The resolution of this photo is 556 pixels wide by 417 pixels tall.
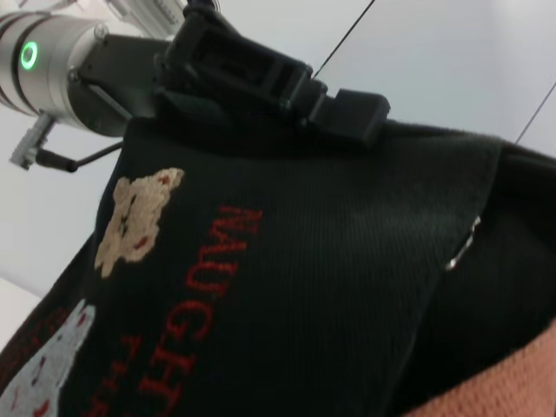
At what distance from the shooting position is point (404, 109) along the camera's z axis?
768 millimetres

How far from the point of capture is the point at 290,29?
82.7cm

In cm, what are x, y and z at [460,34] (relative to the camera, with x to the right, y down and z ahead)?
(25.9, -25.9, 78.2)

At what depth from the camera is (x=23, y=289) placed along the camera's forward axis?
746 millimetres

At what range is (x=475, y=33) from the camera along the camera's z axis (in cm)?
77.2

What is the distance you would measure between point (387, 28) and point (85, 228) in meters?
0.555

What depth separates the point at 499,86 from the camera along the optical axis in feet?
2.362

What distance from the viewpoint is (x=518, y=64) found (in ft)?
2.371

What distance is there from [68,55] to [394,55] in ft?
2.176

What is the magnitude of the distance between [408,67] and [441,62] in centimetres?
4.8

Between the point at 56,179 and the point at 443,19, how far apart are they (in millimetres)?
609

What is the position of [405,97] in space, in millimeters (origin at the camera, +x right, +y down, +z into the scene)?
(178, -164, 774)

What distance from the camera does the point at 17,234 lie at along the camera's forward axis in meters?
0.719

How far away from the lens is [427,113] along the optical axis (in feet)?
2.456

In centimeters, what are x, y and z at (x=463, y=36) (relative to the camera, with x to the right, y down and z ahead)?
(26.3, -25.5, 77.9)

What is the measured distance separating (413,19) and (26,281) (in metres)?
0.695

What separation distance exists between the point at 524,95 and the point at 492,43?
103 mm

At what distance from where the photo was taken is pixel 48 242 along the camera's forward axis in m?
0.744
